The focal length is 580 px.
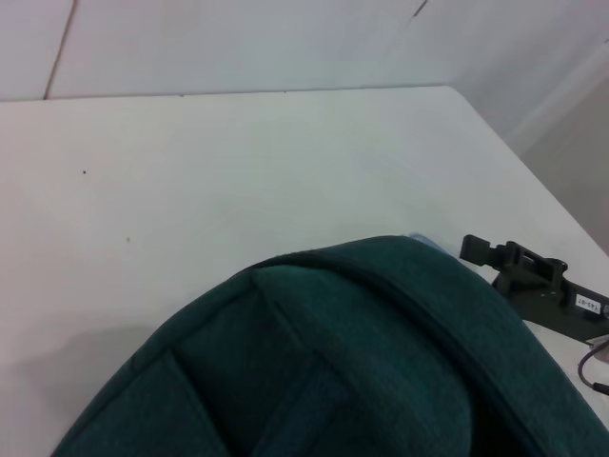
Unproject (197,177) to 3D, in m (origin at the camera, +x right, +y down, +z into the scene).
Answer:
(-0.080, -0.042, 0.457)

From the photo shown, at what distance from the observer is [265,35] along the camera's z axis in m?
0.50

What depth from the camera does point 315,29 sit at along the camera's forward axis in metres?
0.54

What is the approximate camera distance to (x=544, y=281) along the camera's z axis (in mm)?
488

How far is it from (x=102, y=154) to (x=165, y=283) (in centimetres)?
11.1

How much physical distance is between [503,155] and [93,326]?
0.65 m

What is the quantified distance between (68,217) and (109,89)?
12.9cm

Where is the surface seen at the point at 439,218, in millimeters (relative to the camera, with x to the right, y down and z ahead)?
(150, -13, 619)

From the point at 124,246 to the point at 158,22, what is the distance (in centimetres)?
16.4

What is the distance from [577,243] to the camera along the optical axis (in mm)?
768

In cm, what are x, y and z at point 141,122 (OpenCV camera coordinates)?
(-12.5, -8.6, 46.2)

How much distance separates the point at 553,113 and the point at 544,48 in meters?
0.44

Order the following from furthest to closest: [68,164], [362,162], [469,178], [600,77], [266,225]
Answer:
1. [600,77]
2. [469,178]
3. [362,162]
4. [266,225]
5. [68,164]

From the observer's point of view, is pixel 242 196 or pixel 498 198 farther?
pixel 498 198

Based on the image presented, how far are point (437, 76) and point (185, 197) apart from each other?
0.49 m

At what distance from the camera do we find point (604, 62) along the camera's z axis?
121.3cm

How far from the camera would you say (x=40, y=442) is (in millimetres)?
283

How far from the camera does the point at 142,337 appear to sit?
34.7 centimetres

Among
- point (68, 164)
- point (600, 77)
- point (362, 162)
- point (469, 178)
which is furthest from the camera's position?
point (600, 77)

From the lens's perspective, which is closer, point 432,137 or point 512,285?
point 512,285

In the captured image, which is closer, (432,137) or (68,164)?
(68,164)

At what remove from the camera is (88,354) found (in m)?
0.32

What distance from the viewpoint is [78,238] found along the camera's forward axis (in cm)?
36.5
